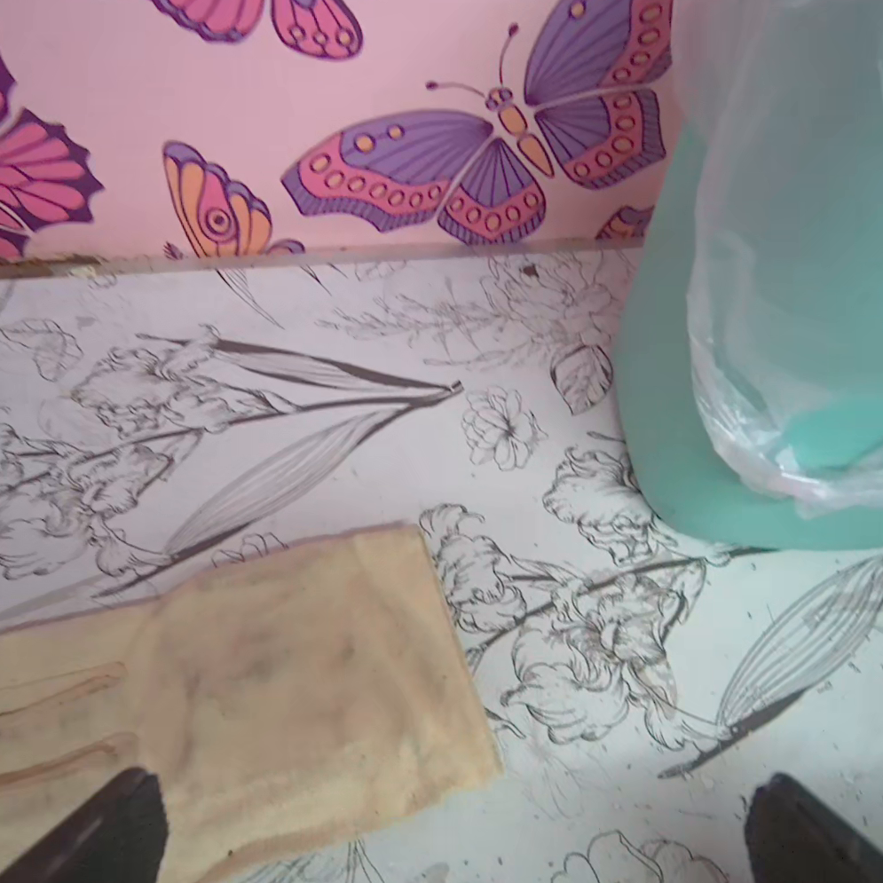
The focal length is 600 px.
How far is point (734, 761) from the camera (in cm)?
29.5
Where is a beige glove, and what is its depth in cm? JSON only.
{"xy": [224, 701], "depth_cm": 28.0}
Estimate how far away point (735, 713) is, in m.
0.308
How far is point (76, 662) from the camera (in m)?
0.286
